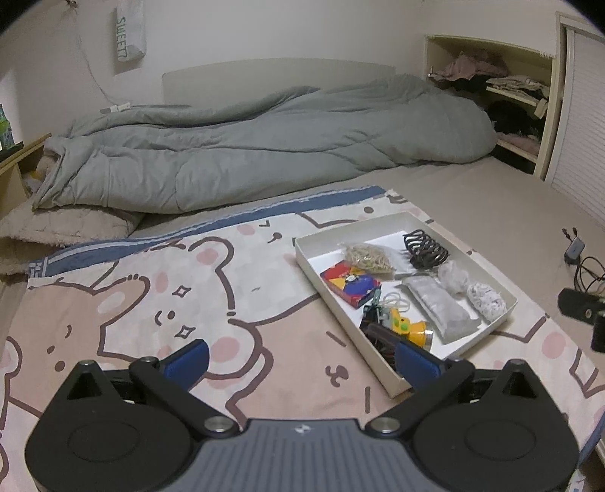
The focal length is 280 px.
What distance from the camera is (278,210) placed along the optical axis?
0.66 meters

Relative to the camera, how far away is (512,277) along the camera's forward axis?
486 millimetres

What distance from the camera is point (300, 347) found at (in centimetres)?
38.3

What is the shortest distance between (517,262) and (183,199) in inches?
33.33

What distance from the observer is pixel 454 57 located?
115.5 cm

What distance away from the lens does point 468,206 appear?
71.1cm

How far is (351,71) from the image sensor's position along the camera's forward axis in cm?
111.1

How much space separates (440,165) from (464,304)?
75.9 cm

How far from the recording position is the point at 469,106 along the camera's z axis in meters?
0.98

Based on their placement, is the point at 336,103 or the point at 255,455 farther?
the point at 336,103

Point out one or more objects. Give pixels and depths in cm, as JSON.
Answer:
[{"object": "grey duvet", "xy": [265, 151], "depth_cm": 75.1}, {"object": "white tray", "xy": [488, 329], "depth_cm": 34.8}, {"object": "yellow toy", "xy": [410, 327], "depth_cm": 34.2}, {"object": "colourful card box", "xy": [350, 284], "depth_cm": 45.3}, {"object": "bear-print blanket", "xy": [151, 303], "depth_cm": 45.5}, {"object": "grey pouch", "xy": [441, 307], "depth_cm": 39.9}]

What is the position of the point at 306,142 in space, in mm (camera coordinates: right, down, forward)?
(12, -398, 780)

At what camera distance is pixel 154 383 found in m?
0.07

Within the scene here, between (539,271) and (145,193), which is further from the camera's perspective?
(145,193)

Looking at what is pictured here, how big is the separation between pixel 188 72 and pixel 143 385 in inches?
49.55

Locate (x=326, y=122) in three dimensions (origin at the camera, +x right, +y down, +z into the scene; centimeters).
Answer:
(8.0, -50.4, 82.6)

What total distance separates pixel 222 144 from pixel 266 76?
1.814 feet

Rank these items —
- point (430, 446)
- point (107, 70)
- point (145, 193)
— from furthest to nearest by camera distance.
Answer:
point (107, 70) > point (145, 193) > point (430, 446)
